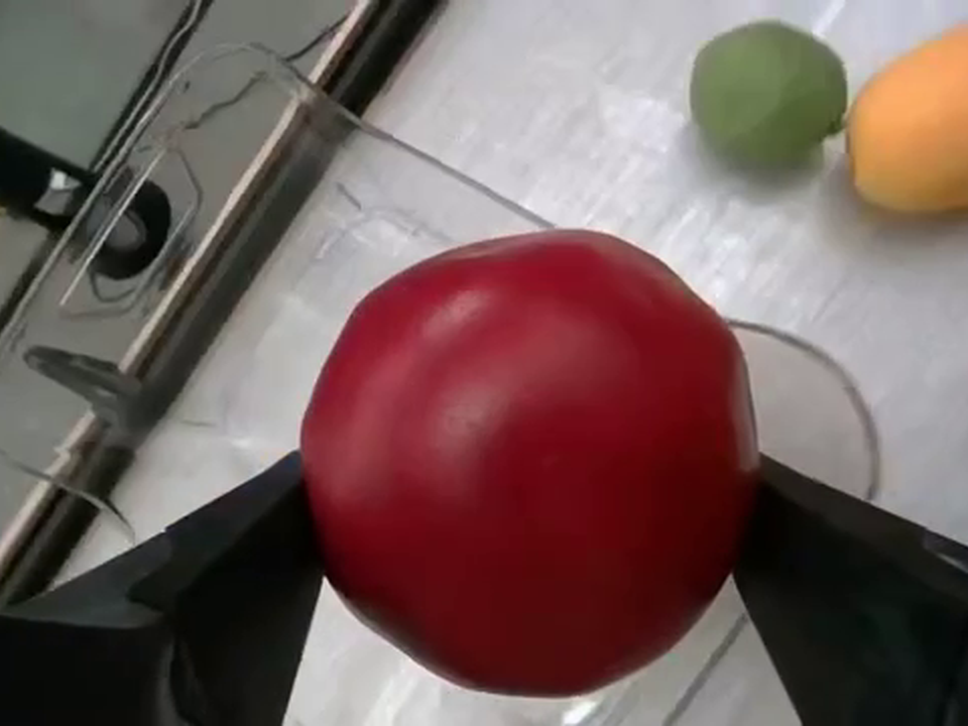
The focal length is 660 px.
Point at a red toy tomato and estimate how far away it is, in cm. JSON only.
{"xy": [531, 454], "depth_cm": 7.5}
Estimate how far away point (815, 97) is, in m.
0.229
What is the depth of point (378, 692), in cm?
27.6
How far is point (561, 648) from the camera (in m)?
0.079
